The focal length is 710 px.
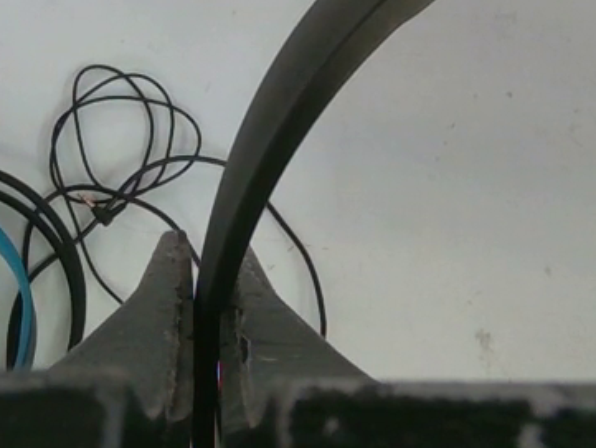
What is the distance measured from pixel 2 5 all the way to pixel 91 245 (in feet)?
0.620

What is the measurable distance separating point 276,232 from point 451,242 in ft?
0.396

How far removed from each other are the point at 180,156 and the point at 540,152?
264 mm

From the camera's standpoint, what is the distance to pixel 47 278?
1.389ft

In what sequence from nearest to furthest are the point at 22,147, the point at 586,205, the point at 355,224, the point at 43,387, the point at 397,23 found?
the point at 43,387
the point at 397,23
the point at 22,147
the point at 355,224
the point at 586,205

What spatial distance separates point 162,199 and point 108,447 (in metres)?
0.431

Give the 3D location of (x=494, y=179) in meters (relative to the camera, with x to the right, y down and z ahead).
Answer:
(0.138, -0.033, 0.521)

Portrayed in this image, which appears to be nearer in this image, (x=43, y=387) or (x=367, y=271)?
(x=43, y=387)

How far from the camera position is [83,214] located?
1.445ft

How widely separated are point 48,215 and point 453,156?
0.283 metres

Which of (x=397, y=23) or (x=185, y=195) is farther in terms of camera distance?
(x=185, y=195)

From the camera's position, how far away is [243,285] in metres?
0.112

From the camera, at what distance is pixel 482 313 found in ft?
1.594

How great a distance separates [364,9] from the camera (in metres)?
0.088

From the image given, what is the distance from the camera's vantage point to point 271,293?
0.111 metres

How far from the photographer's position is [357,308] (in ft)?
1.530

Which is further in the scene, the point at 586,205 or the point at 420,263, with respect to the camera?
the point at 586,205

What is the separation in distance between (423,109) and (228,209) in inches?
17.50

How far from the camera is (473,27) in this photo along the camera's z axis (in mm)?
561

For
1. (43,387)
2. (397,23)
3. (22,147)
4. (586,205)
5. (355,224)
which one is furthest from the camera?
(586,205)

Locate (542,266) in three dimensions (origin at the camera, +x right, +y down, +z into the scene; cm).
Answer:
(16.4, 2.8, 50.7)

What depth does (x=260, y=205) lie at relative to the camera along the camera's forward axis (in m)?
0.097

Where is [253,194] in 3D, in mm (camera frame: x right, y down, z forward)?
(-6, -4, 95)
